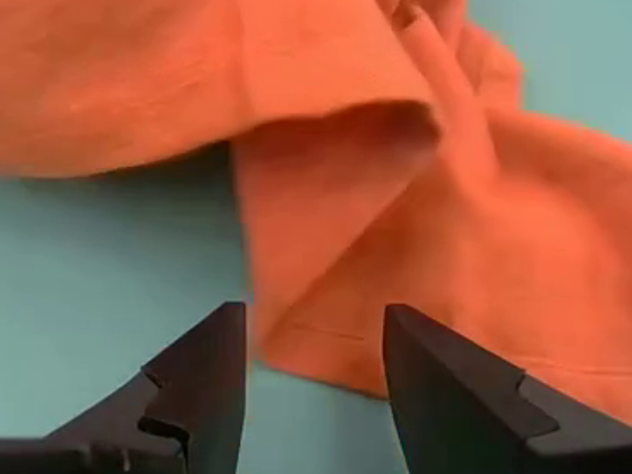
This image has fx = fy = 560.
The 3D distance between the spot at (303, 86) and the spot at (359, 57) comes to 0.5 in.
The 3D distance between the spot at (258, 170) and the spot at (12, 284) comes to 2.9 in.
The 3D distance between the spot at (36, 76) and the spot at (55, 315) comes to 2.3 in.
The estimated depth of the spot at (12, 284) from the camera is 5.5 in.
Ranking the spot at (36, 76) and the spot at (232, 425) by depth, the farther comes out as the spot at (36, 76).
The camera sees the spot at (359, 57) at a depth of 4.5 in.
